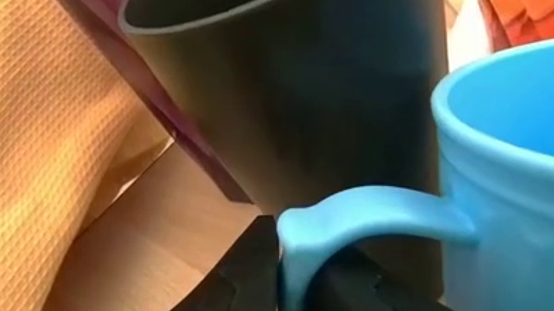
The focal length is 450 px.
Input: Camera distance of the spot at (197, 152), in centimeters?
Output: 22.7 centimeters or so.
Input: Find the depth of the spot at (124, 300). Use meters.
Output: 0.223 meters, roughly.
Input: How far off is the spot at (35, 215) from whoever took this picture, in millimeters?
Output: 201 millimeters, roughly.
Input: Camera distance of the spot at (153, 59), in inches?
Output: Looks like 4.1 inches.
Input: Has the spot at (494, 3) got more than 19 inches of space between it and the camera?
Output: No
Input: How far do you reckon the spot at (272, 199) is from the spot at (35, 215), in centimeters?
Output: 13.3 centimeters or so.
